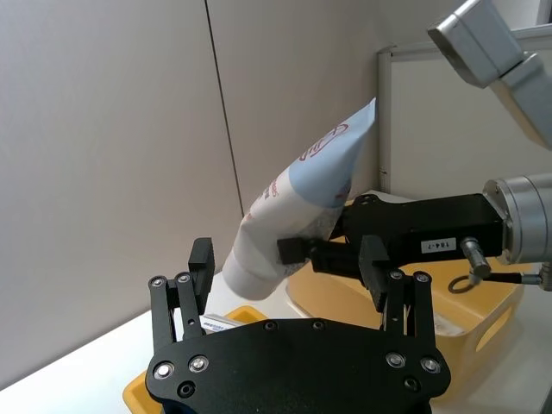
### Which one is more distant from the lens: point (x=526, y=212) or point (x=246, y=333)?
point (x=526, y=212)

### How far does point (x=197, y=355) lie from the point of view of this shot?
11.3 cm

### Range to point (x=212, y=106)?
57.8 cm

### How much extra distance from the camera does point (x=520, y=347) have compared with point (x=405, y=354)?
37.4 cm

